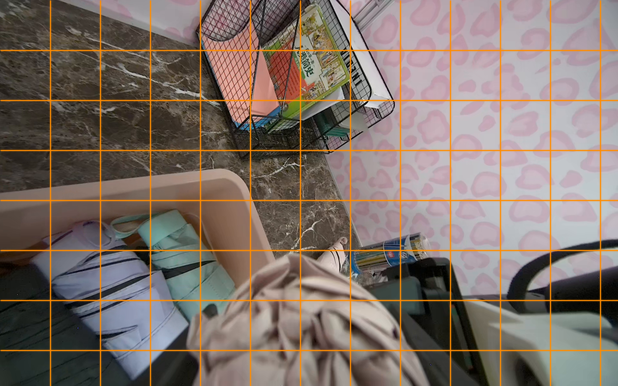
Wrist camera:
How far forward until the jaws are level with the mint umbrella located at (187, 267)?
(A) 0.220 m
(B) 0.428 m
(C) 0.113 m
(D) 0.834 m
(C) 0.113 m
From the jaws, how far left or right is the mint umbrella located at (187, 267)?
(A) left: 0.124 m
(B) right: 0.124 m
(A) left: 0.124 m
